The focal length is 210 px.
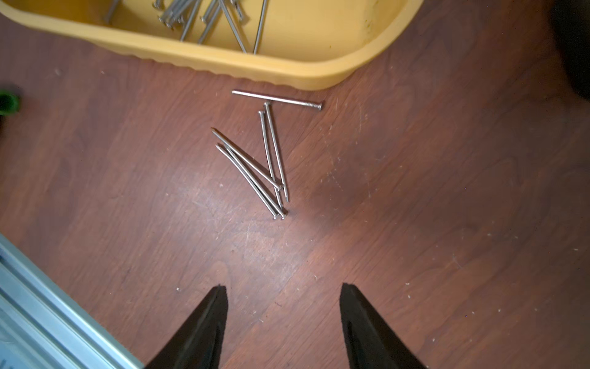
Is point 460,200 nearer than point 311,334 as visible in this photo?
Yes

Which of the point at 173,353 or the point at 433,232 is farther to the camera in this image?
the point at 433,232

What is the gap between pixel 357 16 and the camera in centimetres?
14.9

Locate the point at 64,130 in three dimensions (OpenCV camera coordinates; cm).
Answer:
(-20.4, -4.4, 19.1)

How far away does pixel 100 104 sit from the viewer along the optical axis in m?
0.18

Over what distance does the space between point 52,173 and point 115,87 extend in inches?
4.03

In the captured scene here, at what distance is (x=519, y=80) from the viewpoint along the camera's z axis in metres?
0.14

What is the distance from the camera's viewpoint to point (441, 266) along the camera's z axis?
0.530 feet

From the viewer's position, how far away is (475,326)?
163 mm

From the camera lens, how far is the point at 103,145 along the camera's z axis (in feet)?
0.61

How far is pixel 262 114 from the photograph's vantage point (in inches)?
6.46

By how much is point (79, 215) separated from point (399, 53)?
307 millimetres

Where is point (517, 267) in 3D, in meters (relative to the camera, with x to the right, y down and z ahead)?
(0.174, 0.060, 0.155)

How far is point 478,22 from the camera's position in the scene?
5.58 inches

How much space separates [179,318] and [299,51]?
0.24 meters

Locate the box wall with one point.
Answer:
(255, 69)

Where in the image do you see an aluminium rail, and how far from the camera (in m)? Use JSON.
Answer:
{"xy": [48, 303], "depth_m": 0.211}

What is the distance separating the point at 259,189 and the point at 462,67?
0.17 metres

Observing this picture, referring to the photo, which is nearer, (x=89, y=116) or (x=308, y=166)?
(x=308, y=166)
